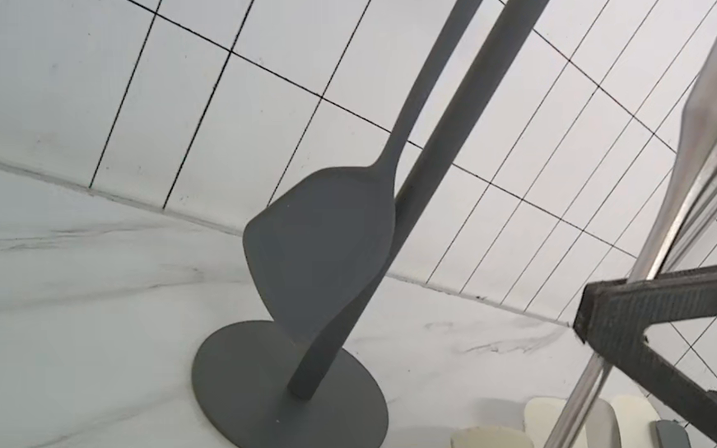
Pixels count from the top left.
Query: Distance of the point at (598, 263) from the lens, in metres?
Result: Around 0.784 m.
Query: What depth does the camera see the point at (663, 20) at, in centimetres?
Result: Roughly 59.9 cm.
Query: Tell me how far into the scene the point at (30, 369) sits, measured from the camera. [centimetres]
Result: Estimated at 36.2 cm.
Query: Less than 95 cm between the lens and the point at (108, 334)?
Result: yes
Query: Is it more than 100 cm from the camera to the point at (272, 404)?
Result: no
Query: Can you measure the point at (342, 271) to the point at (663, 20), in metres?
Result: Straight line: 0.508 m.
